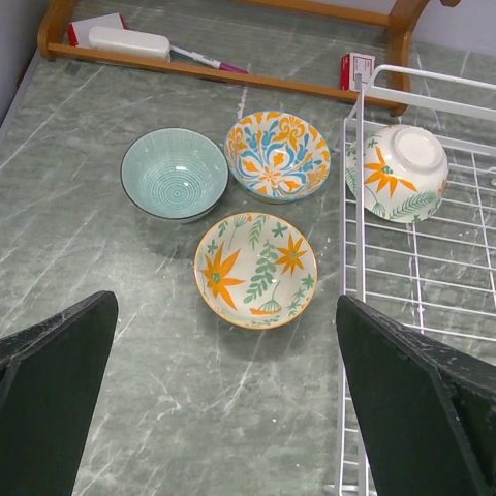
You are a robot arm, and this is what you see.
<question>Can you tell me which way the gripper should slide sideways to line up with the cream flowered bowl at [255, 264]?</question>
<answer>right</answer>
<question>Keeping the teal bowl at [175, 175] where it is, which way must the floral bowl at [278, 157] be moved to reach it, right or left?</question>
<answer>left</answer>
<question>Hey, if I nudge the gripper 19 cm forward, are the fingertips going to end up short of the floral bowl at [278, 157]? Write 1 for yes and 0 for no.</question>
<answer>1</answer>
